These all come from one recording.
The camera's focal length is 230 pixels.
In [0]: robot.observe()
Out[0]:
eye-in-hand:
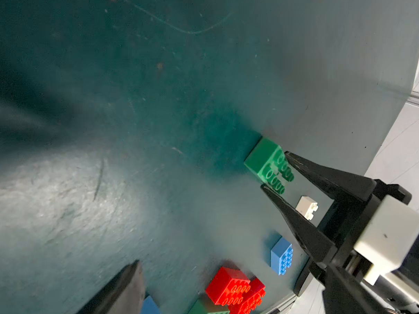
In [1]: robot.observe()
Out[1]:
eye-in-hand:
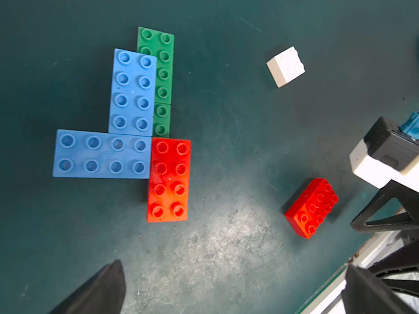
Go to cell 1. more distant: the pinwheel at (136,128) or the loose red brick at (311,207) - the loose red brick
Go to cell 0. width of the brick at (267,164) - 32mm
